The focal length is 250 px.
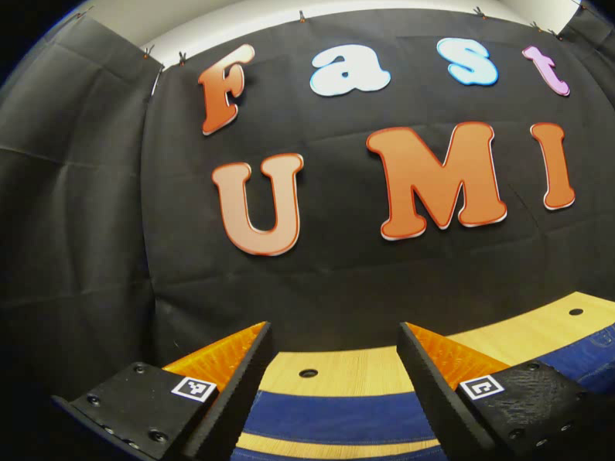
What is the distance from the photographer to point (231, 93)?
0.72 m

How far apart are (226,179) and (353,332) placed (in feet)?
2.29

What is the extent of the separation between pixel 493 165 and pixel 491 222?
0.18 m

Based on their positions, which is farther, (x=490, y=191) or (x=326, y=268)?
(x=326, y=268)

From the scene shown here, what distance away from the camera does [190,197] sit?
31.53 inches

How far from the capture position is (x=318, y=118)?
663 mm

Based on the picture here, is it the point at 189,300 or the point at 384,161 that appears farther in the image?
the point at 189,300

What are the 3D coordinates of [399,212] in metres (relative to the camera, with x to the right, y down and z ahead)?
(0.246, -0.054, 0.628)

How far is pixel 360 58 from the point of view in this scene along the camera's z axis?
583 mm

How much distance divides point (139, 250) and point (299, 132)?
0.81 meters

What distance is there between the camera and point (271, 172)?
28.33 inches

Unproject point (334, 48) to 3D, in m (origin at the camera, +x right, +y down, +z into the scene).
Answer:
(0.069, -0.678, 0.602)

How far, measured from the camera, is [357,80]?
608 millimetres

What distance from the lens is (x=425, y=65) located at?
1.674 feet

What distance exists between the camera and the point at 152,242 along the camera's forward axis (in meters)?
0.83

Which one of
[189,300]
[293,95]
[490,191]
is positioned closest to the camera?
[490,191]

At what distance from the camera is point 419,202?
61.5cm

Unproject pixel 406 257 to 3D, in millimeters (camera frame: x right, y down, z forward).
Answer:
(276, 90, 652)

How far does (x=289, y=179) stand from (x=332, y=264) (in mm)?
310

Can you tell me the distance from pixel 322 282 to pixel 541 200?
0.72 metres

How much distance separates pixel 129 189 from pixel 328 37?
39.03 inches

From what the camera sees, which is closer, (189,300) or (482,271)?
(482,271)

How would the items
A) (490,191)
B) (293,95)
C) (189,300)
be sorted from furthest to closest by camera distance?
(189,300) → (293,95) → (490,191)
